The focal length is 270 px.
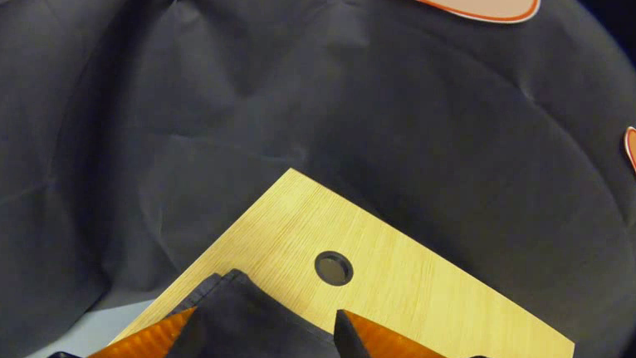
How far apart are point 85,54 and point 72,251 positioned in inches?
21.60

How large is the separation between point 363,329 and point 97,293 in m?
1.002

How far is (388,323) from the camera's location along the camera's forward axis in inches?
12.85

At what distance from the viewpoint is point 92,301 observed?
1.951ft

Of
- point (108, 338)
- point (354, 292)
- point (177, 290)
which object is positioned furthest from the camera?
point (108, 338)

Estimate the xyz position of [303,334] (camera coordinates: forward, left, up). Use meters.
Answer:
(0.267, 0.010, -0.209)

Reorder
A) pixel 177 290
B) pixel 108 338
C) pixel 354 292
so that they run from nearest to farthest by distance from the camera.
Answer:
pixel 177 290, pixel 354 292, pixel 108 338

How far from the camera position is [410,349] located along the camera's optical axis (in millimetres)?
95

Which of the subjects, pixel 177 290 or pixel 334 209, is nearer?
pixel 177 290

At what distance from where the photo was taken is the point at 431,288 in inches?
15.71

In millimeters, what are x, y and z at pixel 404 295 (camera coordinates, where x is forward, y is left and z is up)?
(373, -147, -204)

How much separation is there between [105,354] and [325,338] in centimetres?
27.2

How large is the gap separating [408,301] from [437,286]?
8.0cm

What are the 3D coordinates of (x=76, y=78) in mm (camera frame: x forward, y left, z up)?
(260, 364, 203)

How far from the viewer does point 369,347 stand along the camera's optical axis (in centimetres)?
10.1

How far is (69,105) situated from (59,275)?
53.3cm

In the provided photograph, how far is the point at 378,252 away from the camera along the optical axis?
0.418 meters

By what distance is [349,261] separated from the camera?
38.8 centimetres

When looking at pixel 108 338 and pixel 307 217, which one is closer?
pixel 307 217

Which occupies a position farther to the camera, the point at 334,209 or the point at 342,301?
the point at 334,209

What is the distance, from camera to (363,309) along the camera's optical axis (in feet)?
1.089

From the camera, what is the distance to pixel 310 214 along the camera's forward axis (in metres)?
0.429

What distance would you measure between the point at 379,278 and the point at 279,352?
0.204 meters
